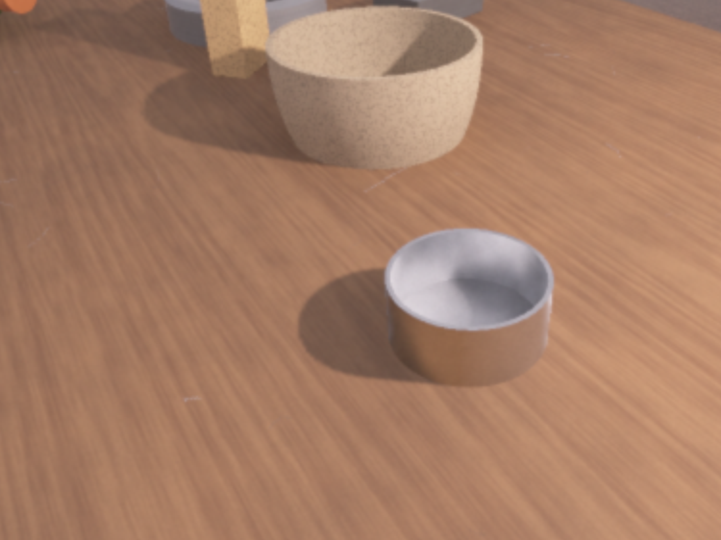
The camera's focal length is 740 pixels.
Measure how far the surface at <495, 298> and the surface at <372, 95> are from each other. 116 mm
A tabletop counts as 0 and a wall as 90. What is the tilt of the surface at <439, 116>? 82°
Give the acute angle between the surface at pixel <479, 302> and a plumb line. 90°
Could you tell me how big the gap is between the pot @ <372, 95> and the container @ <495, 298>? 89 mm
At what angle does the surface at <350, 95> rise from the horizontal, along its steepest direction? 88°
